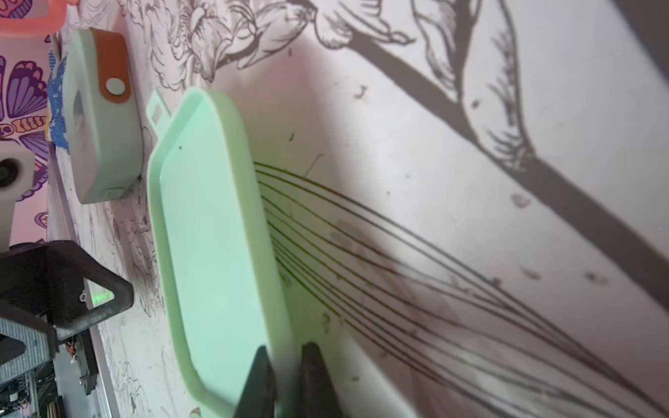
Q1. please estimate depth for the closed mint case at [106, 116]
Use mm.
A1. 197

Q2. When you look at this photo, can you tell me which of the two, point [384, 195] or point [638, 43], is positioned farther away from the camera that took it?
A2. point [384, 195]

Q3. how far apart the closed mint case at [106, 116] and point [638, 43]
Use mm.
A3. 244

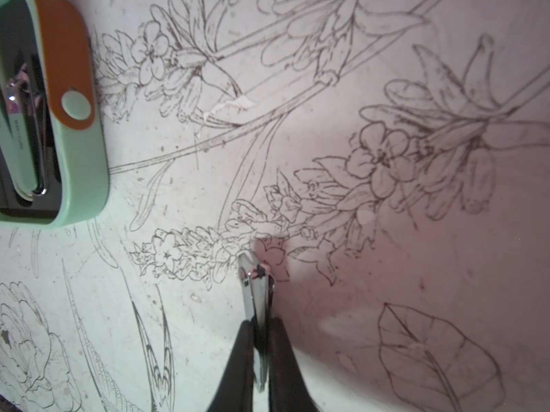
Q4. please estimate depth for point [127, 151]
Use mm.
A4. 110

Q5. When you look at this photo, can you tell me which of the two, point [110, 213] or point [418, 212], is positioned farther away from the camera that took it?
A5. point [110, 213]

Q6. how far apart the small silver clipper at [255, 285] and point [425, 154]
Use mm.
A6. 72

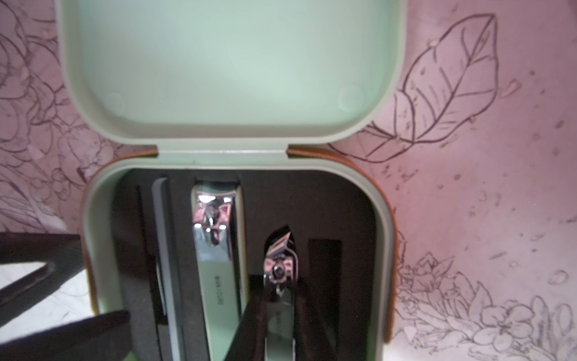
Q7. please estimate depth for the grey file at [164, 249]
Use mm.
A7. 84

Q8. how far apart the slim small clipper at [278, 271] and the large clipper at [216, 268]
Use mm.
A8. 23

